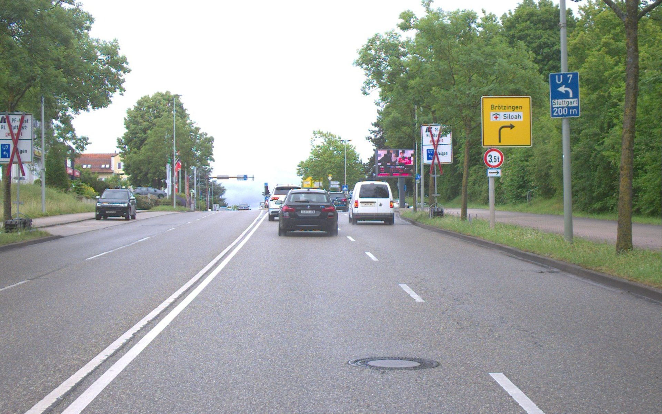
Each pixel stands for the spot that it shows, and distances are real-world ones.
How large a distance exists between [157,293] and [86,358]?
6.47 meters

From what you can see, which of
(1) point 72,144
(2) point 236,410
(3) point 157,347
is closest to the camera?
(2) point 236,410

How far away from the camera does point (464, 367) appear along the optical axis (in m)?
10.0

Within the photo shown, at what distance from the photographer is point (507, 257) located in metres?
25.2

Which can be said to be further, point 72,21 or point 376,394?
point 72,21

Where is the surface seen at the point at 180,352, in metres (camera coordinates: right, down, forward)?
(-1.36, 1.35, 10.80)

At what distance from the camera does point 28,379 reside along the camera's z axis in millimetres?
9356

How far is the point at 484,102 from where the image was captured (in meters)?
39.8

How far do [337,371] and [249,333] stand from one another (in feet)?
8.35

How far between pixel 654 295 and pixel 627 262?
11.0 feet

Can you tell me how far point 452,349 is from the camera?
11.1 meters

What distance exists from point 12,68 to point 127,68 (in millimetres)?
7107

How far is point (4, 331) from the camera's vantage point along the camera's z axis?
41.3 ft

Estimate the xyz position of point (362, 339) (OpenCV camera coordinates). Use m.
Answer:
(0.34, 1.36, 11.84)

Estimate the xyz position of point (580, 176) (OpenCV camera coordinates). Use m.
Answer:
(11.59, -1.20, 54.39)

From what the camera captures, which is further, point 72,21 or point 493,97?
point 493,97

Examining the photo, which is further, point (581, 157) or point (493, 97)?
point (581, 157)

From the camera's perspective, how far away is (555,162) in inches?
2561

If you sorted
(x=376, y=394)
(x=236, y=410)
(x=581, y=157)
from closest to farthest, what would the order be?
(x=236, y=410)
(x=376, y=394)
(x=581, y=157)

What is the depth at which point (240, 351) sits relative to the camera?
10901 mm

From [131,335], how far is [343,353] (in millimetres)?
2497

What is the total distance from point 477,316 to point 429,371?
4332 millimetres

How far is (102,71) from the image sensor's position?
38.1m
